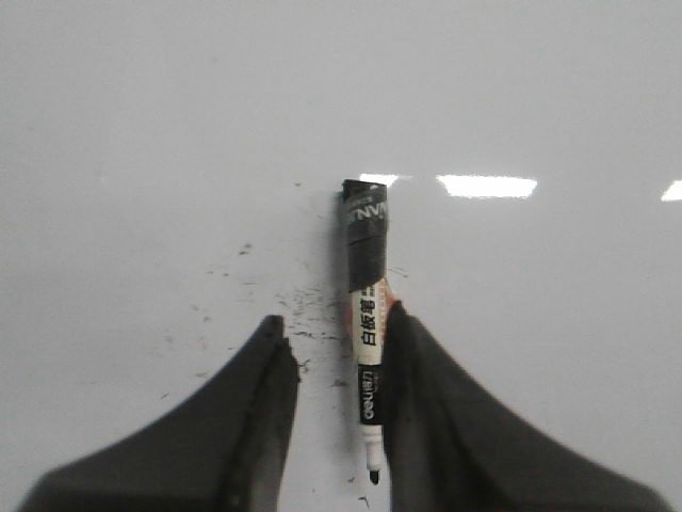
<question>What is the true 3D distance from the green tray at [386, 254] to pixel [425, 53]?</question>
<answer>not in view</answer>
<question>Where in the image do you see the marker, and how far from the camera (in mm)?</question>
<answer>[366, 320], 232 mm</answer>
